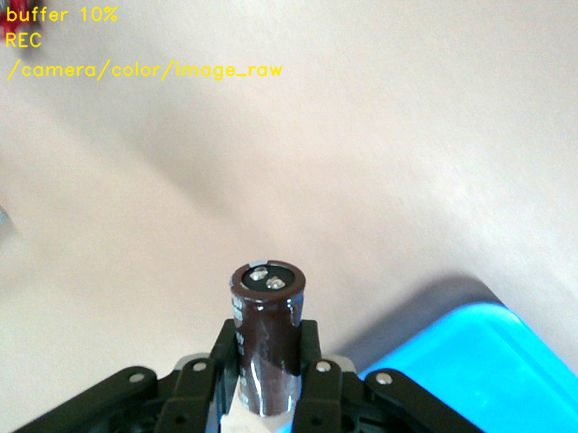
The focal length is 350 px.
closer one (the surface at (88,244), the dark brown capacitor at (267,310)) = The dark brown capacitor at (267,310)
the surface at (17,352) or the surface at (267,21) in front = The surface at (267,21)
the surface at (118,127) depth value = 27.0 cm
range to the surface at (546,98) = 24.0 cm
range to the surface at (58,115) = 27.0 cm
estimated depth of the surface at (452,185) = 26.7 cm
